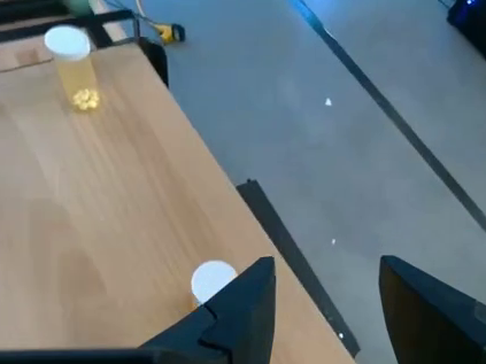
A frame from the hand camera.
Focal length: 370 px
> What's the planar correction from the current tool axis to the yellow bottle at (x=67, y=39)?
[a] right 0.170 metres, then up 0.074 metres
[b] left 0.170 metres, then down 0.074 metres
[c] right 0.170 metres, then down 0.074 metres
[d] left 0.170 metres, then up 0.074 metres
[d]
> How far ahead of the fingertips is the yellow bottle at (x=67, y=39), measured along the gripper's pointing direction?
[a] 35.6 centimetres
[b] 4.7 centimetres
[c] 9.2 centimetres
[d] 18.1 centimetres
[d]
